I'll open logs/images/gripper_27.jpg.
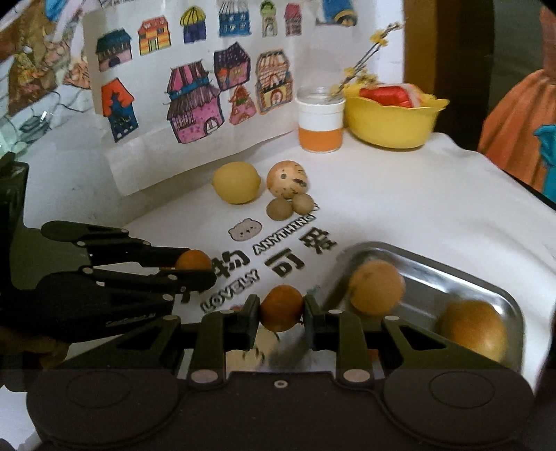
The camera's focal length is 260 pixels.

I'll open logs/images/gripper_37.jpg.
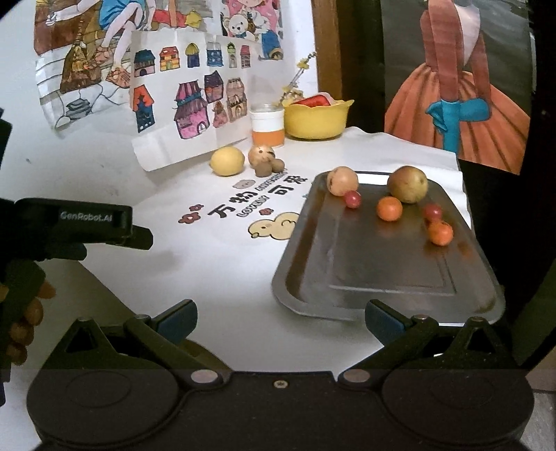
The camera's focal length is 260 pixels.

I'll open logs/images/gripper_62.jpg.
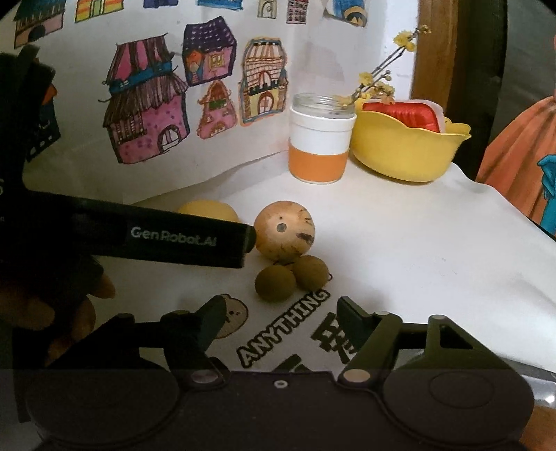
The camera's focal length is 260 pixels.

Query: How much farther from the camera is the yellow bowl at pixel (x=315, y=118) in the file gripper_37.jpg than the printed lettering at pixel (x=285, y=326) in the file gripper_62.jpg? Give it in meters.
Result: 0.41 meters
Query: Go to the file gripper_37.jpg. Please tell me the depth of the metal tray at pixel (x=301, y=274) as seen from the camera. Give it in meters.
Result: 0.24 meters
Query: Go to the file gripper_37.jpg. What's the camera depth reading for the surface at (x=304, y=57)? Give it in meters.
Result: 0.68 meters
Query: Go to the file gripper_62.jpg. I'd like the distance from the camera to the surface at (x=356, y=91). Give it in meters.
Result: 0.28 meters
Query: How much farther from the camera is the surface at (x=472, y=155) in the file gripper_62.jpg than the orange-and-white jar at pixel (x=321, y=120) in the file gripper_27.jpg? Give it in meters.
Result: 0.15 meters
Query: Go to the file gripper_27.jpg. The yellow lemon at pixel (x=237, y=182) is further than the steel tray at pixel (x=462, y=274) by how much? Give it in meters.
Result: 0.10 meters
